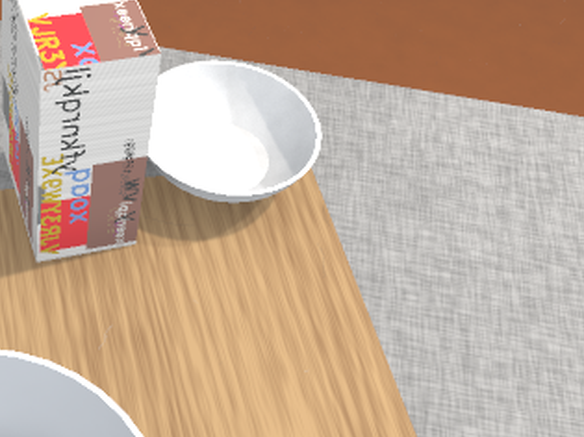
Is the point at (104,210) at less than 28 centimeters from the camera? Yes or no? no
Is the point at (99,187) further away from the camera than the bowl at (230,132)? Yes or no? no
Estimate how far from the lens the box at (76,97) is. 53.7 centimeters
